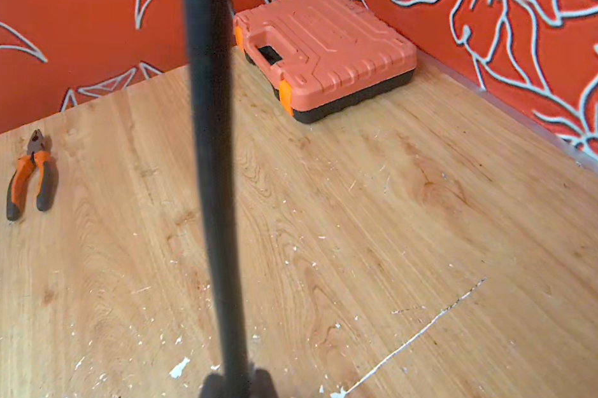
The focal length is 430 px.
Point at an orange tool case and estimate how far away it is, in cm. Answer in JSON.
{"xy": [330, 56], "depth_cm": 60.4}
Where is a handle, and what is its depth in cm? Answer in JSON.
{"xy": [16, 194], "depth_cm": 57.7}
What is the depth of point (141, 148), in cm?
62.2
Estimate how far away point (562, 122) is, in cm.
51.8
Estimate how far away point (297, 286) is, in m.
0.428
